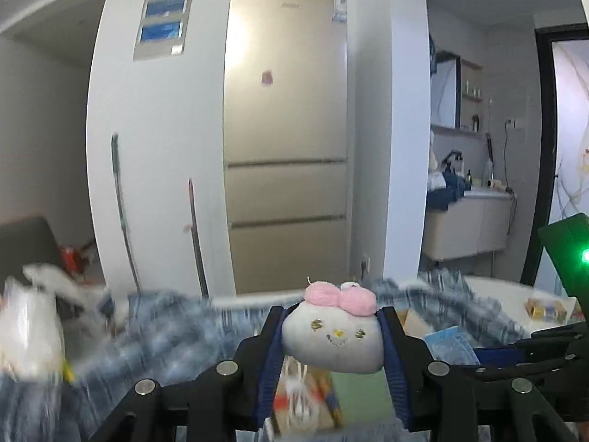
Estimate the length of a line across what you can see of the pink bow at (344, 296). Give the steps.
Physical span ≈ 3.1 cm
Opposite edges: (308, 286), (376, 305)
Apparent span = √((376 - 308)² + (305 - 286)²) = 71 px
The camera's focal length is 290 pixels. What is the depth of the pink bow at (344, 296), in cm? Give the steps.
Distance = focal length · physical span / apparent span = 290 · 3.1 / 71 = 12.7 cm
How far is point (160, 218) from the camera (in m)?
1.451
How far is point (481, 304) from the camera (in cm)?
45.2
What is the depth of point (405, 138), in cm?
134.4
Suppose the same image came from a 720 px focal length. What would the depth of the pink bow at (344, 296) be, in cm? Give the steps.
Distance = focal length · physical span / apparent span = 720 · 3.1 / 71 = 31.4 cm
